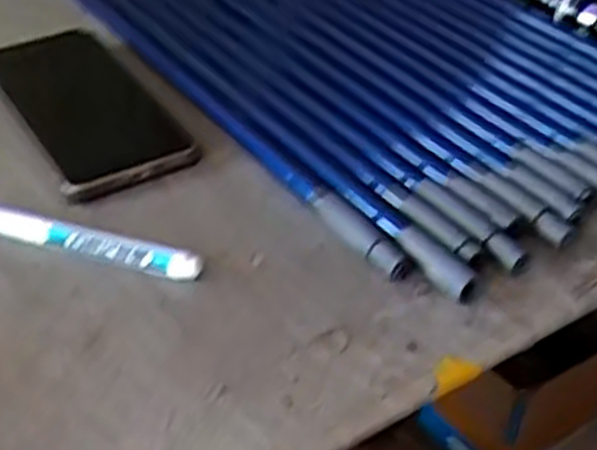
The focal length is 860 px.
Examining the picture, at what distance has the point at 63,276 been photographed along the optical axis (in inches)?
15.53

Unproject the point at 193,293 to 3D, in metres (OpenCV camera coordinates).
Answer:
(-0.047, 0.031, 0.387)

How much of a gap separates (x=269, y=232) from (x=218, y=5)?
0.241 meters

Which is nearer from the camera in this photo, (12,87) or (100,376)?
(100,376)

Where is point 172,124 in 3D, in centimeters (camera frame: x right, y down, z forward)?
(-7.1, -5.7, 48.9)

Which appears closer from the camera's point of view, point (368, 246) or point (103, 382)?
point (103, 382)

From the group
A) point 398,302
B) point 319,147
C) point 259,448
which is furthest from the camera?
point 319,147

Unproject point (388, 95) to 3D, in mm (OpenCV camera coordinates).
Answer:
(53, -76, 502)

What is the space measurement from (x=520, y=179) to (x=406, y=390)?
14.7cm

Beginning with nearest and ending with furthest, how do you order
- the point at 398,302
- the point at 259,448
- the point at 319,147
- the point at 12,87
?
the point at 259,448 → the point at 398,302 → the point at 319,147 → the point at 12,87

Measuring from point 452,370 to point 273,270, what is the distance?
0.099 m

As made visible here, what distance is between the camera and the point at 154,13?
592mm

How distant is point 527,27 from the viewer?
0.575 m

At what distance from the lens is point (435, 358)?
353 millimetres

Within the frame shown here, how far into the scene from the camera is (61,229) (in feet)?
1.329

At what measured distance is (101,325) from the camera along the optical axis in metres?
0.370

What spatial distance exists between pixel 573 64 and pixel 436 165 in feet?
0.488

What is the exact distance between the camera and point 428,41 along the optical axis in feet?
1.823

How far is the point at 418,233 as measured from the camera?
1.300ft

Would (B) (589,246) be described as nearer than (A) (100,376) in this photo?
No

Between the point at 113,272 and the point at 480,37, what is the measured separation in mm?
296

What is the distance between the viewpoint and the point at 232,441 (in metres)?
0.323

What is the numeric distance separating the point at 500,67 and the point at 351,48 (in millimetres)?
94
